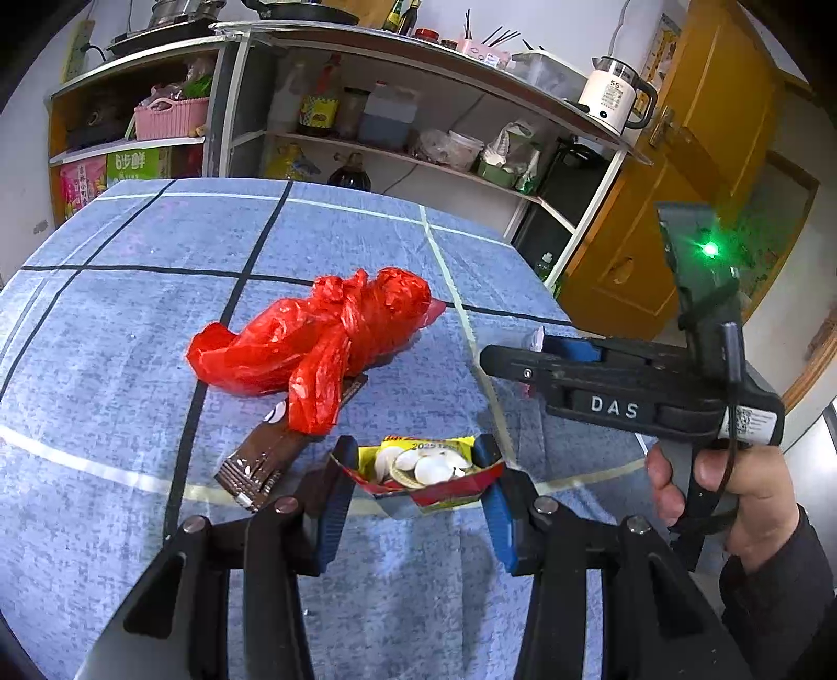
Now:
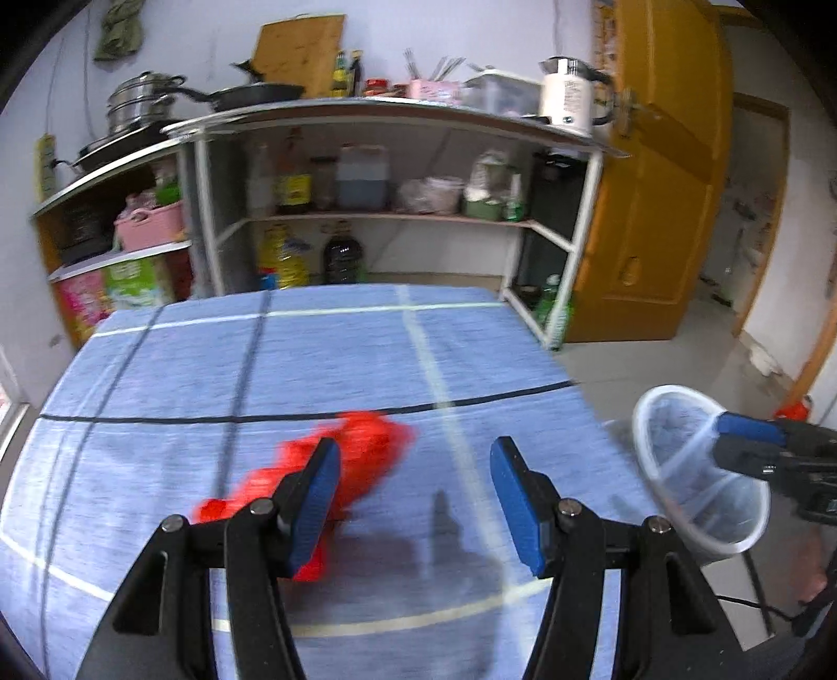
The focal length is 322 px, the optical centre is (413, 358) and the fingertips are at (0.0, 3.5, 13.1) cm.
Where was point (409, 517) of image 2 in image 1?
[419, 393]
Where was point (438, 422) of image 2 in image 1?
[451, 318]
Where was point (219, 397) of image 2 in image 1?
[229, 255]
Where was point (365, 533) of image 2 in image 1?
[377, 400]
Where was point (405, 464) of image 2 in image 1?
[418, 344]
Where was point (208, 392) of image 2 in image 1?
[218, 250]
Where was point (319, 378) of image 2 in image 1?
[338, 257]
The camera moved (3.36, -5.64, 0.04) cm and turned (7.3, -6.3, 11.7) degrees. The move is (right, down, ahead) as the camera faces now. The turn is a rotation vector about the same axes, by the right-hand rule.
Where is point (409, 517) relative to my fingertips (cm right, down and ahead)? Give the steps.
In image 1: (419, 393)
Lens distortion: too large to triangulate
Depth ≈ 17.7 cm
Right of the camera ≈ -0.3 cm
Down from the camera ≈ 9.5 cm
From the fingertips = (right, down, depth) − fingertips = (-0.3, 9.5, 17.7) − (0.0, 3.5, 13.1) = (-0.3, 6.0, 4.6) cm
Would the fingertips close on that exact spot? no
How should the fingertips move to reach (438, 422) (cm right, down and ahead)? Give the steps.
In image 1: (451, 318)
Lens distortion: small
Without the rotation = (451, 318) rotated by (-7.3, 6.3, -11.7) degrees = (482, 348)
Parallax in y = 348 − 422 = -74 px
Pixels from centre = 348 − 358 = -10 px
Depth = (focal length × move down − pixels from centre × move ahead) ÷ parallax = (322 × (-5.64) − (-10) × 0.04) ÷ (-74) = (-1816.08 − (-0.4)) ÷ (-74) = -1815.68 ÷ (-74) = 24.5 cm
Right of the camera = (x − centre x) × depth ÷ focal length = (438 − 413) × 24.5 ÷ 322 = 1.9 cm
Down from the camera = (y − centre y) × depth ÷ focal length = (422 − 358) × 24.5 ÷ 322 = 4.9 cm
From the fingertips = (right, down, depth) − fingertips = (1.9, 4.9, 24.5) − (0.0, 3.5, 13.1) = (1.9, 1.4, 11.4) cm
Would the fingertips close on that exact spot? no
